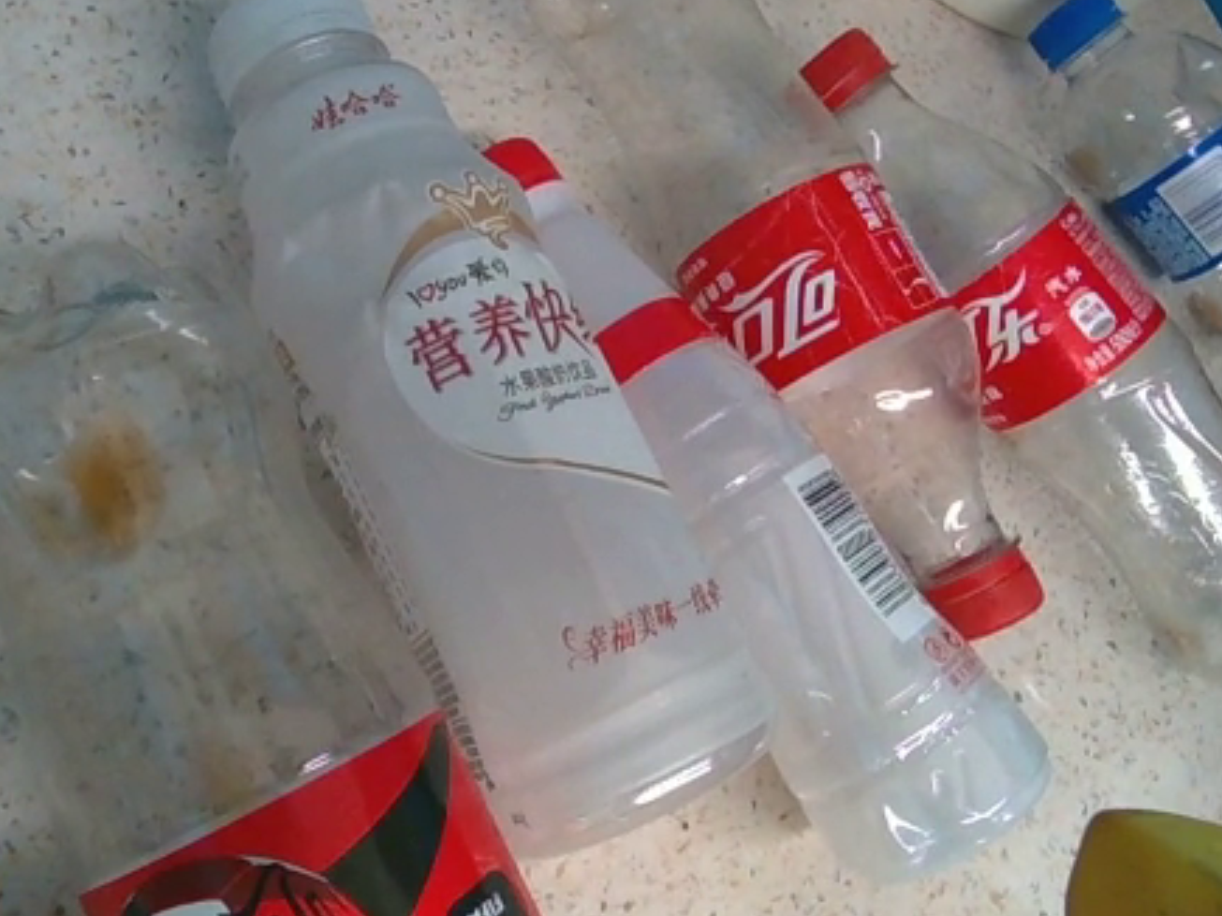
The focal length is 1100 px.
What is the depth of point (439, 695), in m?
0.222
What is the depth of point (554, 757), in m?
0.204
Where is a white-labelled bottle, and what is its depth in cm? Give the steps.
Position in the image: (425, 318)
Endpoints: (344, 455), (590, 337)
Size in pixels = √((590 − 344)² + (455 − 337)²) = 273 px
Real size ≈ 5.7 cm
Distance from the camera = focal length × real size ÷ size in pixels = 1100 × 5.7 ÷ 273 = 23.0 cm
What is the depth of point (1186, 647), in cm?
34.2
